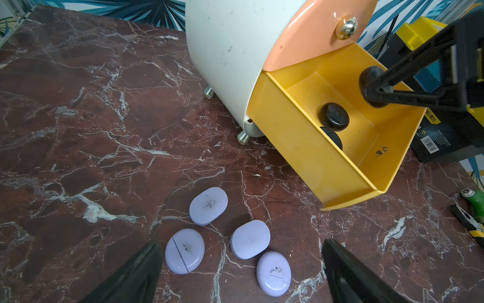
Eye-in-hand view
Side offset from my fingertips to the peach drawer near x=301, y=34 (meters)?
right 0.060
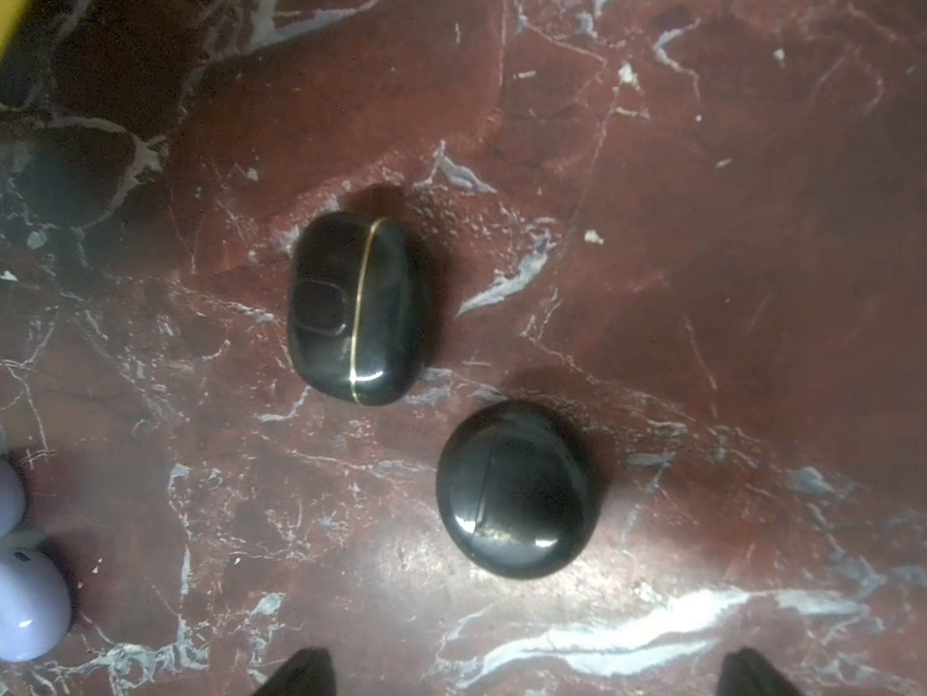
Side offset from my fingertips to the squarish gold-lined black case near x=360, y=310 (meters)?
left 0.047
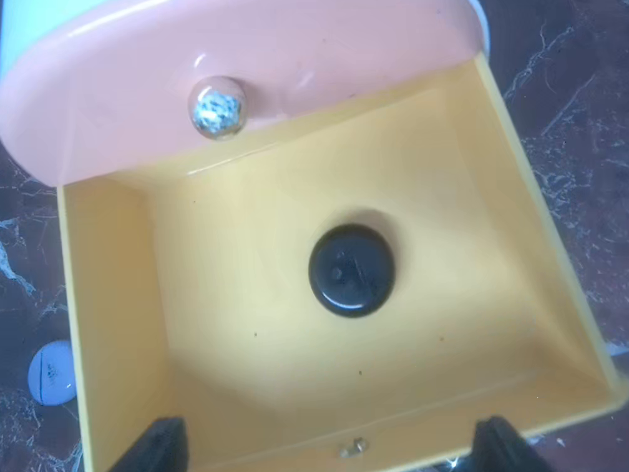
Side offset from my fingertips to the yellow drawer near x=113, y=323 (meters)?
left 0.112
